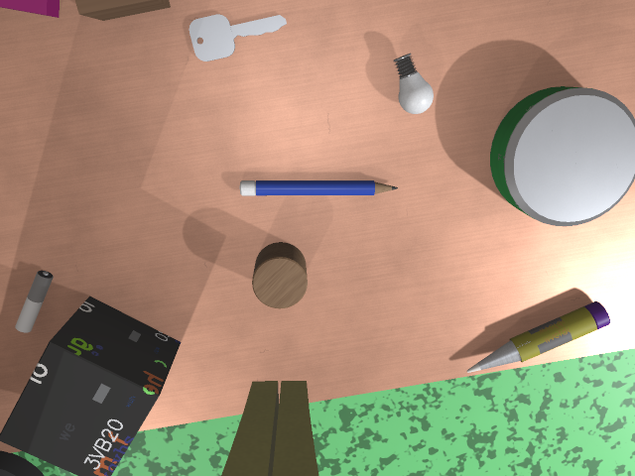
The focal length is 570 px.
range to the cylinder at (x=280, y=276): 0.360 m
the key at (x=225, y=34) observed depth: 0.347 m
distance between the marker at (x=548, y=336) and the bulb at (x=413, y=87): 0.197 m
